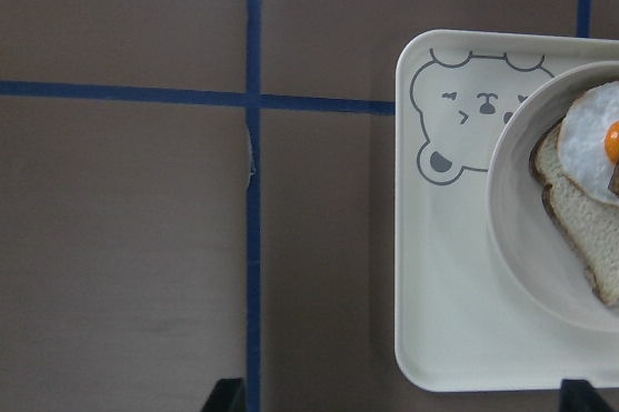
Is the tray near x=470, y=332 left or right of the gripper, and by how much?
Roughly 75 mm to the right for the tray.
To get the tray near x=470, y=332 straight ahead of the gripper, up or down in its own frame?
It's down.
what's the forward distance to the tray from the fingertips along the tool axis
That'd be 236 mm.
